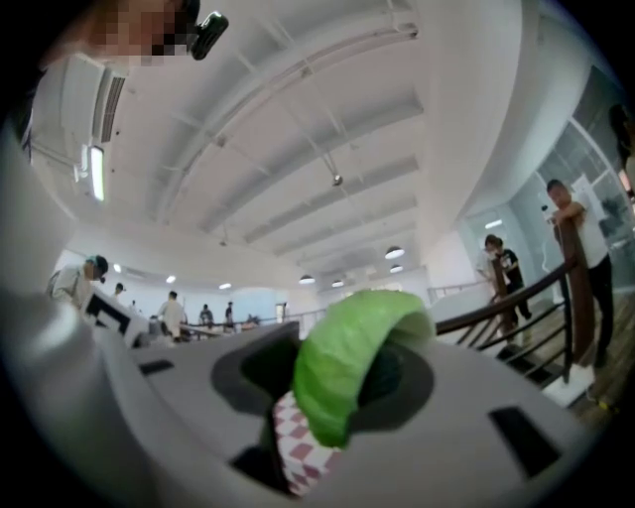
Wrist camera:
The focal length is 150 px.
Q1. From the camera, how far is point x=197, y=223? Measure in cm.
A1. 353

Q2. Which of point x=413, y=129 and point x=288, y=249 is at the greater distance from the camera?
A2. point x=288, y=249

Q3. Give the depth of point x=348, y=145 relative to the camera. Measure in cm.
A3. 226

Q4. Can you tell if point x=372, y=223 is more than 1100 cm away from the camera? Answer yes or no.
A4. No

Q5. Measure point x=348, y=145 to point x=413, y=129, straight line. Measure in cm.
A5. 128

